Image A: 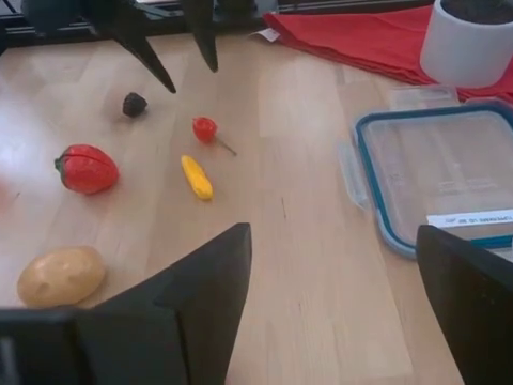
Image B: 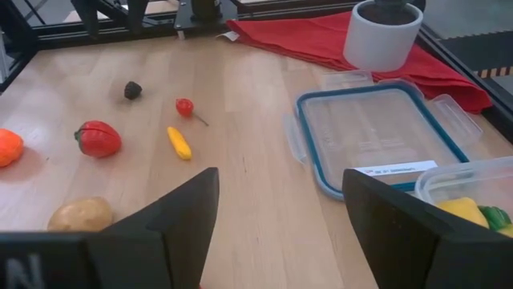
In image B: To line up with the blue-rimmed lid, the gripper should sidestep right.
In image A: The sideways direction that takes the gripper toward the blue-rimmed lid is right.
